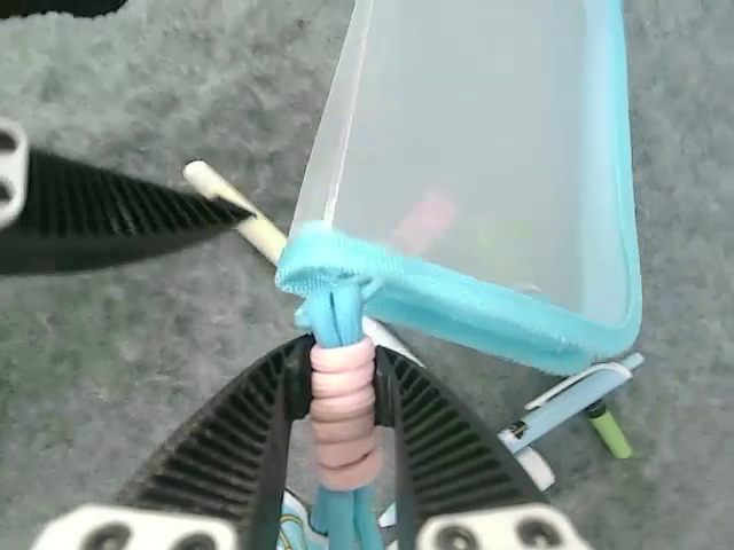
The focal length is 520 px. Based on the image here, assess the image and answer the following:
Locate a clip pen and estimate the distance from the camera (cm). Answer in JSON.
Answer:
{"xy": [568, 403], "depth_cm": 24.3}

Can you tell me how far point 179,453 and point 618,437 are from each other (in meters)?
0.228

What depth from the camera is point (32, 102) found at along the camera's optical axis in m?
0.231

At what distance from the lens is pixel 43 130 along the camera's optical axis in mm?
231

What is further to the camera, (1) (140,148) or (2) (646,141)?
(2) (646,141)

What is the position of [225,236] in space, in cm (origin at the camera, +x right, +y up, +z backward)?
(-7.0, 1.8, -23.8)

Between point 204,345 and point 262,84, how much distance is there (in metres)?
0.125

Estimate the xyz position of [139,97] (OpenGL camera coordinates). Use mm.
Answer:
(-109, 81, -237)

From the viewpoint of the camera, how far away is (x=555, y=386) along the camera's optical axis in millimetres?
251

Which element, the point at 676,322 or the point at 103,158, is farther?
the point at 676,322

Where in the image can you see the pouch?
(482, 172)

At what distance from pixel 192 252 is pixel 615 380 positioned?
0.205 metres

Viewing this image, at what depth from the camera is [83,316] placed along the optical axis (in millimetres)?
229

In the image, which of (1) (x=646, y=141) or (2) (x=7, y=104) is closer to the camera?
(2) (x=7, y=104)

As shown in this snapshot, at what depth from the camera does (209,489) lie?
0.278 ft

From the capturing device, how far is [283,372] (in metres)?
0.122

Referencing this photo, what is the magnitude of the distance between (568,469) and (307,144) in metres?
0.203

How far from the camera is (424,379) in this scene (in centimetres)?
12.0

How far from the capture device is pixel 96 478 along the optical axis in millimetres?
225
